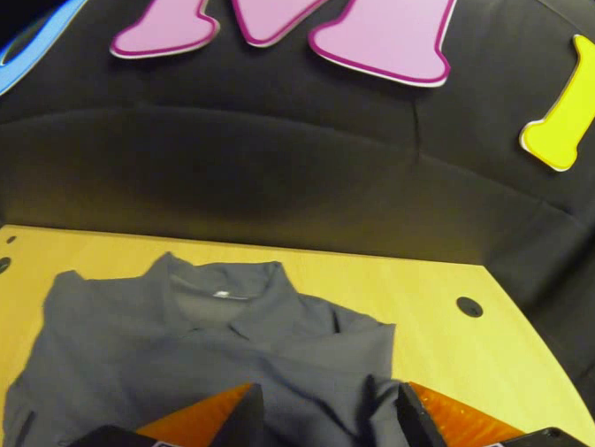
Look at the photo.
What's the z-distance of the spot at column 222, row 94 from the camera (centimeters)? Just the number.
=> 25.9
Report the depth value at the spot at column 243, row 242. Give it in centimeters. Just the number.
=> 43.1
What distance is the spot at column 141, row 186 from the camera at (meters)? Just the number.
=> 0.335
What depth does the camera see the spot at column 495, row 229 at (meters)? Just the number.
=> 0.395
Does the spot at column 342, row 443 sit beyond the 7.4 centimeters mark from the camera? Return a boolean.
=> true
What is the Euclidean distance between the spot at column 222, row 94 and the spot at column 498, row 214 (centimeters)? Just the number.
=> 42.9
